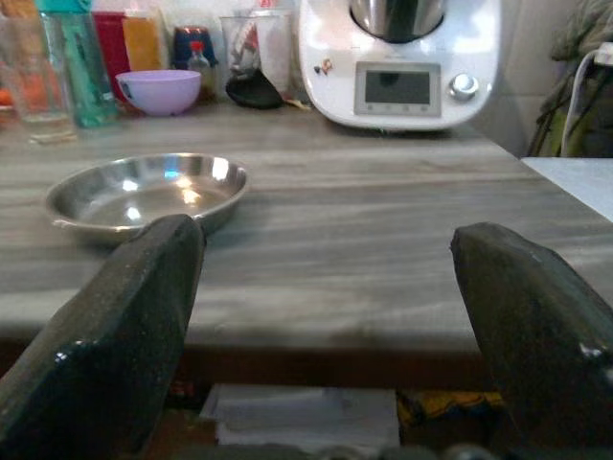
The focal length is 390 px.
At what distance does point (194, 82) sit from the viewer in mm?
658

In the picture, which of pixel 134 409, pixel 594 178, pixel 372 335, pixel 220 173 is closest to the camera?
pixel 134 409

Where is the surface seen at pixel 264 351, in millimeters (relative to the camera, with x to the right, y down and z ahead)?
(-24, 69, 212)

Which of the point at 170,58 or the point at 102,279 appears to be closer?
the point at 102,279

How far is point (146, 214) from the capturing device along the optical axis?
12.49 inches

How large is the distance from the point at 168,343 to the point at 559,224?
0.333m

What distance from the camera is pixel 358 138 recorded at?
0.544 meters

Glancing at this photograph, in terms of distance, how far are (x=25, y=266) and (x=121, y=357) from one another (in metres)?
0.249

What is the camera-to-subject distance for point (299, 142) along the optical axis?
52.8 centimetres

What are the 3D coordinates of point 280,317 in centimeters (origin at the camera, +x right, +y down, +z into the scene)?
(-1.5, 5.2, 21.5)

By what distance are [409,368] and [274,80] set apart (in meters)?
0.641

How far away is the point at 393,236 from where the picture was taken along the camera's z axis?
29.4cm

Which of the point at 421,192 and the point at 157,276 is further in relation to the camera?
the point at 421,192

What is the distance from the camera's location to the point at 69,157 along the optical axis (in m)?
0.461

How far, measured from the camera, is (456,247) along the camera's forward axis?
10.4cm

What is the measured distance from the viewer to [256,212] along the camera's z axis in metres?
0.328

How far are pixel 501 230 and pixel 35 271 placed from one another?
27.5 cm

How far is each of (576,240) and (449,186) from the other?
124mm

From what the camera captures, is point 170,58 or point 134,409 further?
point 170,58

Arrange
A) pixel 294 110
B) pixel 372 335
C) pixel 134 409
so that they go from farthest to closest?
pixel 294 110
pixel 372 335
pixel 134 409

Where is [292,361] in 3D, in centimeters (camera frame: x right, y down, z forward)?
(-0.9, 7.6, 21.4)

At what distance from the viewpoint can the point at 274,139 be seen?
0.538 m

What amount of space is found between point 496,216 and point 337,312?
0.621 ft
